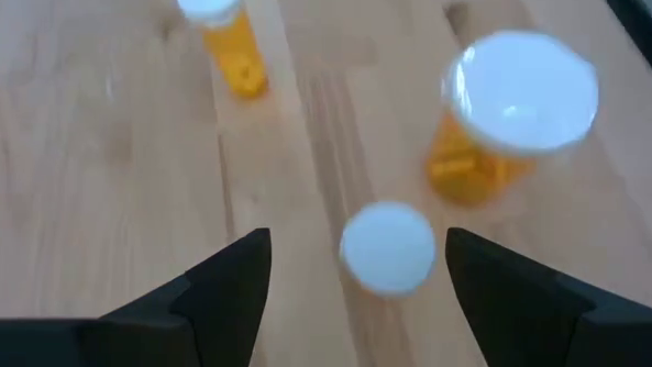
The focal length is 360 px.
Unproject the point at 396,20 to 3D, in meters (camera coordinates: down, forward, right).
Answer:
(-0.096, 0.208, 0.041)

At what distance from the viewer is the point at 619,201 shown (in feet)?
0.526

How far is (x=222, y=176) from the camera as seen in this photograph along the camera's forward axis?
0.180 m

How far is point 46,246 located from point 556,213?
24.4 centimetres

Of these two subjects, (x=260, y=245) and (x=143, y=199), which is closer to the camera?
(x=260, y=245)

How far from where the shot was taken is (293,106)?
0.631 ft

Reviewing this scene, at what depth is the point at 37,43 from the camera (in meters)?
0.223

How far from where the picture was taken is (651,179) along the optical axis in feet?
0.535

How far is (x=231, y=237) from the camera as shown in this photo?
0.168m

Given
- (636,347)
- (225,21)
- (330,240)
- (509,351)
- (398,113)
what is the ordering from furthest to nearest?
1. (398,113)
2. (330,240)
3. (225,21)
4. (509,351)
5. (636,347)

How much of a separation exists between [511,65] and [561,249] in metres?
0.090

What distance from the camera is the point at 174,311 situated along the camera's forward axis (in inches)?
2.38

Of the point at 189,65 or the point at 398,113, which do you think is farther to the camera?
the point at 189,65

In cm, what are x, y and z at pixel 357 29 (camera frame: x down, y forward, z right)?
(-9.1, 20.8, 1.9)

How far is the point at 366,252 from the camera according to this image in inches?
3.99

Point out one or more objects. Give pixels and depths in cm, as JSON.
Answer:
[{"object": "narrow-capped medicine bottle", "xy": [388, 246], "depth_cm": 10.1}]

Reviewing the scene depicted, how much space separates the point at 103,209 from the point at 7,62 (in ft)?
0.424

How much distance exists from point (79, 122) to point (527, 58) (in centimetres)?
22.1
